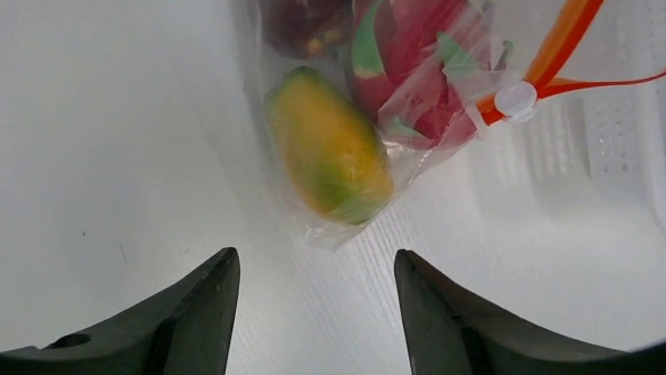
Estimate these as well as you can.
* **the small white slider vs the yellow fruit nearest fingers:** the small white slider
